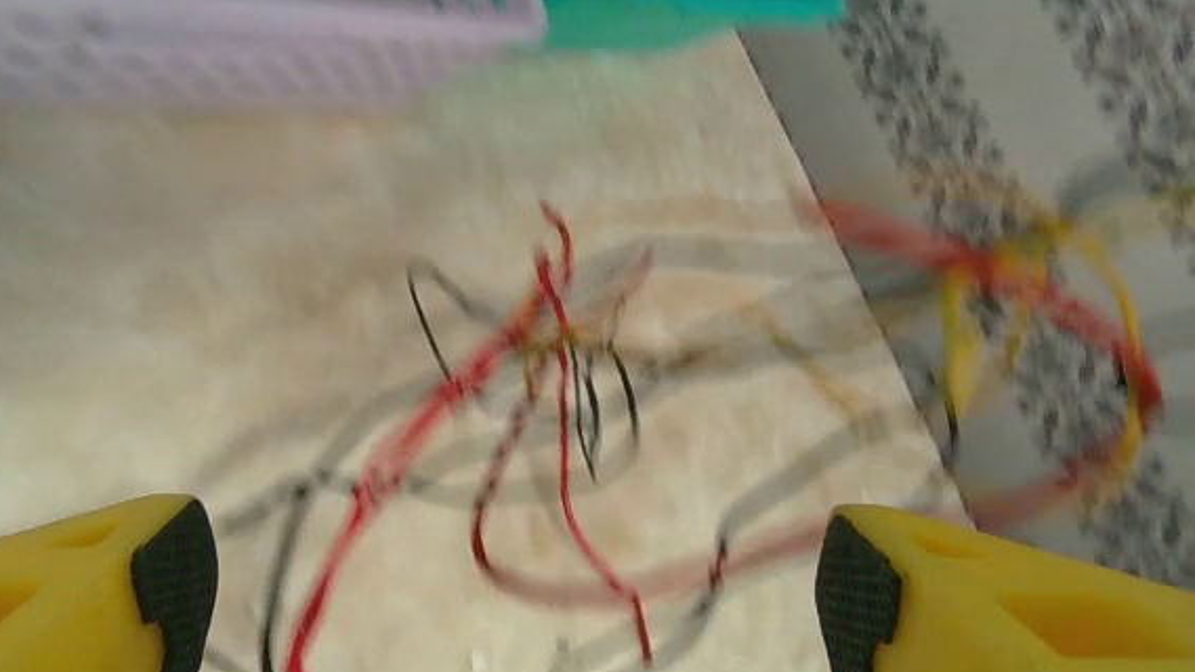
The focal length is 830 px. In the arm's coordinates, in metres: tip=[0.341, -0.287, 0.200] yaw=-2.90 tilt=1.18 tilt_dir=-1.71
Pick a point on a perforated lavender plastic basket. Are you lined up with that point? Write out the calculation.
Perforated lavender plastic basket: at (334, 11)
Going straight down, the gripper lands at: (46, 661)
Error right in the picture ≈ 0.006 m
Error up in the picture ≈ 0.165 m
Picture right, in the arm's axes = (cos(yaw), sin(yaw)) = (cos(-2.90), sin(-2.90)) = (-0.971, -0.239)
Picture up, in the arm's axes = (-sin(yaw), cos(yaw)) = (0.239, -0.971)
Move = error right × picture right + error up × picture up = 0.006 × (-0.971, -0.239) + 0.165 × (0.239, -0.971) = (0.034, -0.162) m
Goal = tip + move = (0.341, -0.287) + (0.034, -0.162) = (0.375, -0.449) m
Distance to move = √(0.034² + (-0.162)²) = 0.166 m
Lined up (within 0.02 m)? 0.166 ≥ 0.02, so no
